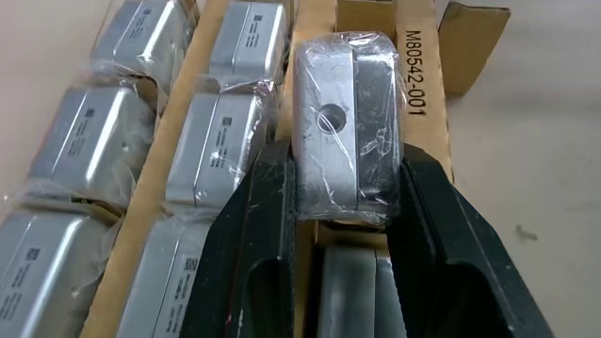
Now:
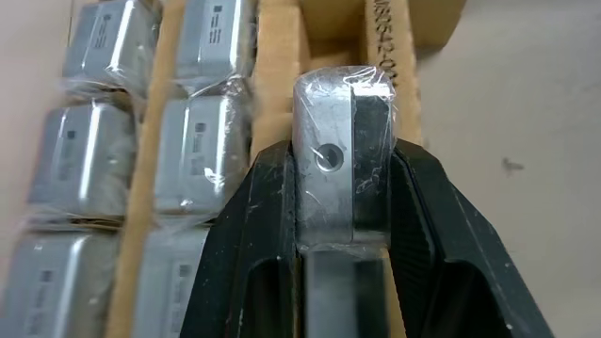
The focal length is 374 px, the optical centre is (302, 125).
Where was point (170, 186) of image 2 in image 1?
[185, 176]
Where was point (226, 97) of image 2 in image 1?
[256, 96]
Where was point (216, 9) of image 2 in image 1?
[256, 18]
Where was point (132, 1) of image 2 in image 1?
[173, 2]
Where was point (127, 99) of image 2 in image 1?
[152, 89]
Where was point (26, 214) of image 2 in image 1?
[25, 187]
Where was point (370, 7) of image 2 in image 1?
[402, 40]
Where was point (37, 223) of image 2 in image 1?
[34, 197]
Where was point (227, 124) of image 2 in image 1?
[254, 122]
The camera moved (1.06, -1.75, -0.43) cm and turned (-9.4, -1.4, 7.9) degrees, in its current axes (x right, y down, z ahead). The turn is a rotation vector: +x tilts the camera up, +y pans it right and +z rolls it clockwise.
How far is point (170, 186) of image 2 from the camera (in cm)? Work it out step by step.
Same point in image 1: (185, 176)
Lens distortion: small
Corrected for the turn = (185, 176) rotated by (9.4, 1.4, -7.9) degrees = (200, 129)
Shift in y = 129 - 186 = -57 px
Pixels from centre = 129 - 125 = 4 px
Depth = (focal length · move down - pixels from centre · move ahead) / shift = (374 · (-1.75) - 4 · (-0.43)) / (-57) = (-654.5 - (-1.72)) / (-57) = -652.78 / (-57) = 11.5 cm
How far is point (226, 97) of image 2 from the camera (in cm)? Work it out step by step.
Same point in image 1: (256, 96)
Lens distortion: small
Corrected for the turn = (256, 96) rotated by (9.4, 1.4, -7.9) degrees = (256, 39)
Shift in y = 39 - 97 = -58 px
Pixels from centre = 39 - 125 = -86 px
Depth = (focal length · move down - pixels from centre · move ahead) / shift = (374 · (-1.75) - (-86) · (-0.43)) / (-58) = (-654.5 - 36.98) / (-58) = -691.48 / (-58) = 11.9 cm
